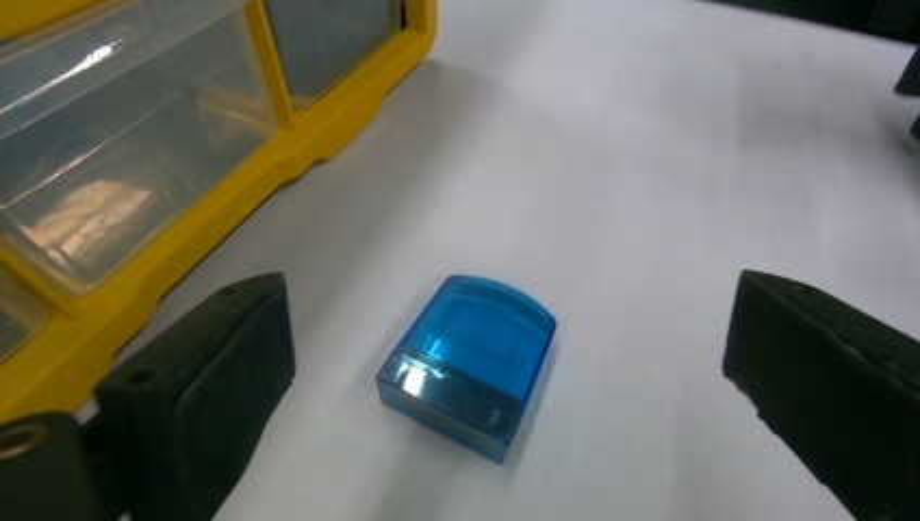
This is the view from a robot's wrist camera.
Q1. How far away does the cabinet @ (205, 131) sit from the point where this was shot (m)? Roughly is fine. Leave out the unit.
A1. 0.20

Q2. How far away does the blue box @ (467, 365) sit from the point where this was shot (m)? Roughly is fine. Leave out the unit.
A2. 0.17

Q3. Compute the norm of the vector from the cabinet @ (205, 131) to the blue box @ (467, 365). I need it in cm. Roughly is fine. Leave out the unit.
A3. 15

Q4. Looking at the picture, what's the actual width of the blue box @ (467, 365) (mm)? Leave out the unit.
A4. 49

